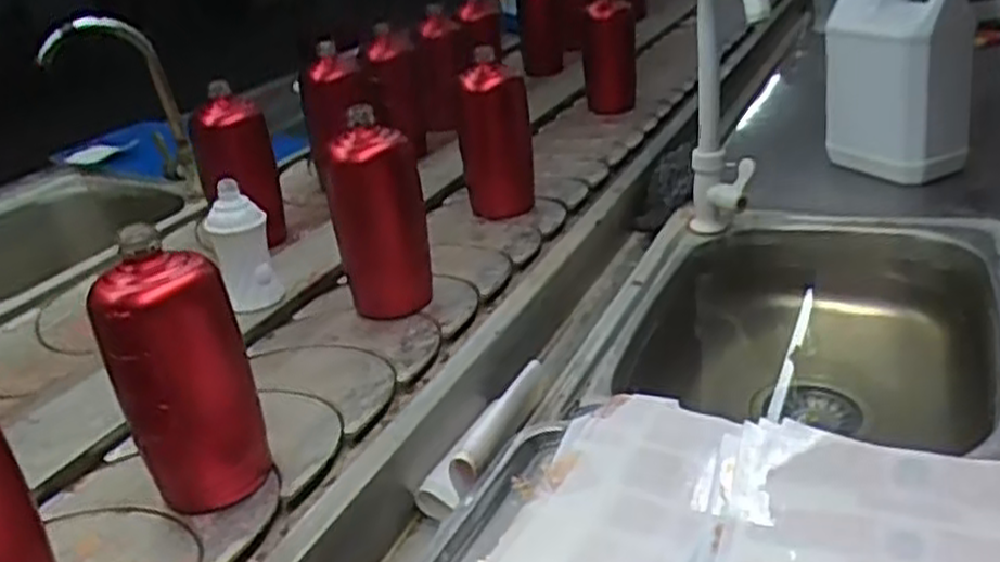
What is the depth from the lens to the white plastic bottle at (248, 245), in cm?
82.7
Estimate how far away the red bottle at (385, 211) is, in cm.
79.5
